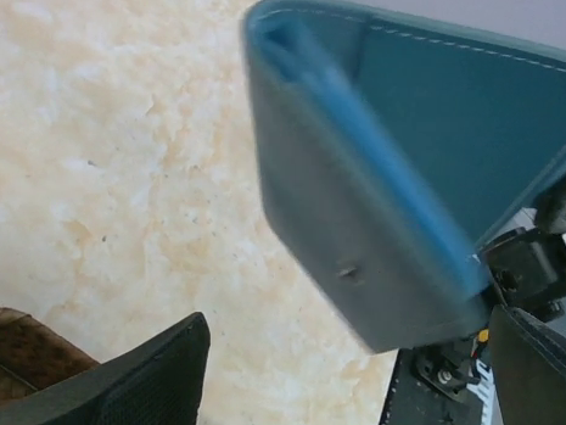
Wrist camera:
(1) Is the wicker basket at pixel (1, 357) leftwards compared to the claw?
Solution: yep
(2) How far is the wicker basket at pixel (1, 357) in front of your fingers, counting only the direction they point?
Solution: around 5.3 cm
